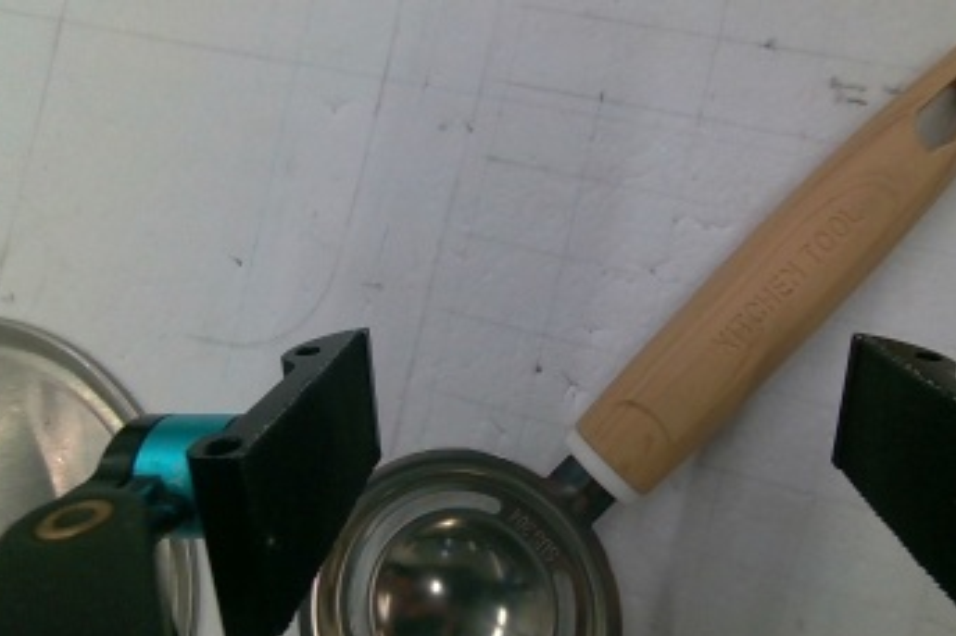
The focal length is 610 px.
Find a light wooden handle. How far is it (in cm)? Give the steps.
Pixel: (793, 273)
Edge pixels: (763, 223), (841, 298)
Apparent size = √((841 - 763)² + (298 - 223)²) = 108 px
True size ≈ 2.2 cm
Distance from the camera = focal length · true size / apparent size = 610 · 2.2 / 108 = 12.4 cm
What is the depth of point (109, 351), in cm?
16.4
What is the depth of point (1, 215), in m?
0.171
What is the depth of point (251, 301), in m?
0.158
